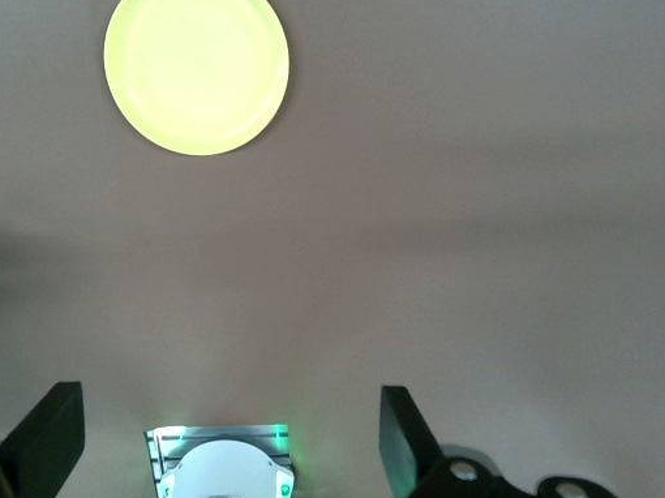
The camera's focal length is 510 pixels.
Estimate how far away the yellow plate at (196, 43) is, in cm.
51.3
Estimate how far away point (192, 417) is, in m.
0.679
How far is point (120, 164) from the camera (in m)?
0.558
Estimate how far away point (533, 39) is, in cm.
51.2
